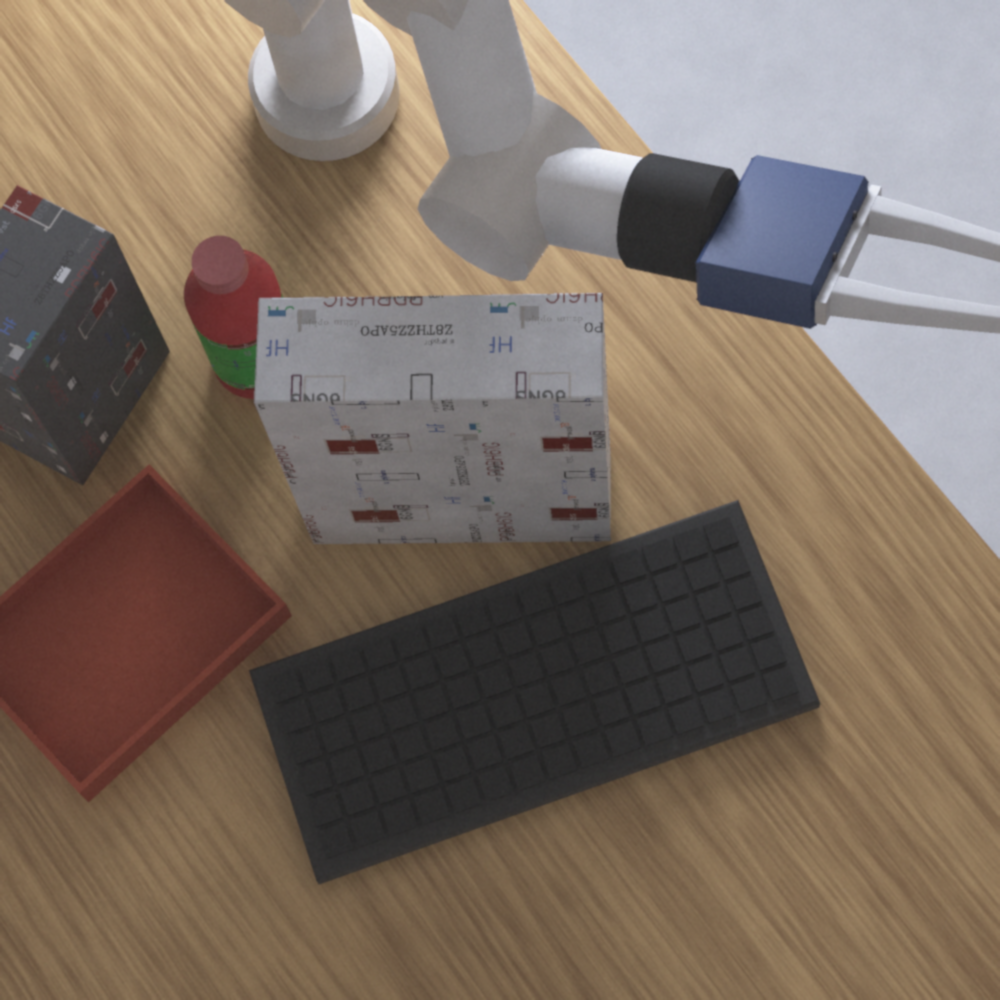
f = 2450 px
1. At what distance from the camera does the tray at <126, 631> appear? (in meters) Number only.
1.44
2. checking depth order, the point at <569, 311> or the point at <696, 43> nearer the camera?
point at <569, 311>
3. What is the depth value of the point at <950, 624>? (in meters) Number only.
1.41
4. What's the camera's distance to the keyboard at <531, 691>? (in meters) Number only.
1.40
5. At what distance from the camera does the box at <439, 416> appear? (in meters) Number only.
1.25
